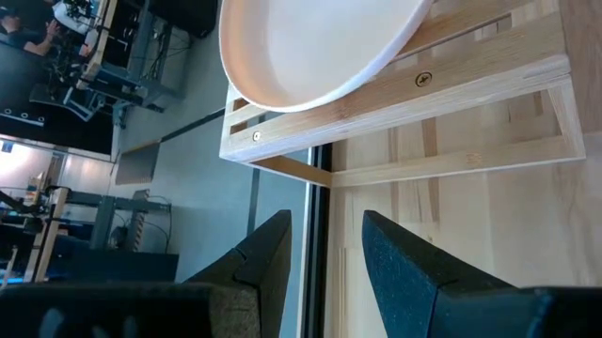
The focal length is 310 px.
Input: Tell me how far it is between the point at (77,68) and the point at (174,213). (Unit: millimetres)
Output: 1836mm
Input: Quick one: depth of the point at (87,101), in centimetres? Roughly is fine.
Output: 345cm
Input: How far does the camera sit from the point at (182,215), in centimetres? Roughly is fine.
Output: 258cm
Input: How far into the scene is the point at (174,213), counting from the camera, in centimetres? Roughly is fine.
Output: 269cm
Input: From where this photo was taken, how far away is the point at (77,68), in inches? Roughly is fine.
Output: 119in
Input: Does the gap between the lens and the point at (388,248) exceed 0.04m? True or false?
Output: true
